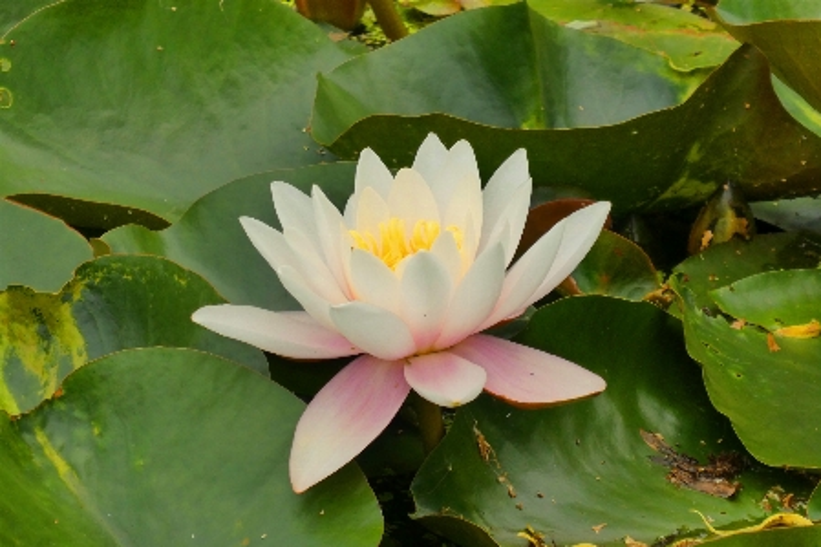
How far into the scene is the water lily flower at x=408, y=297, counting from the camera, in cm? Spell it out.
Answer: forty-two centimetres
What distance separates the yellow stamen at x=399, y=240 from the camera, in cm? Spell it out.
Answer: forty-six centimetres
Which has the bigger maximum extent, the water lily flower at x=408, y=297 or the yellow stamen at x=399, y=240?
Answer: the water lily flower
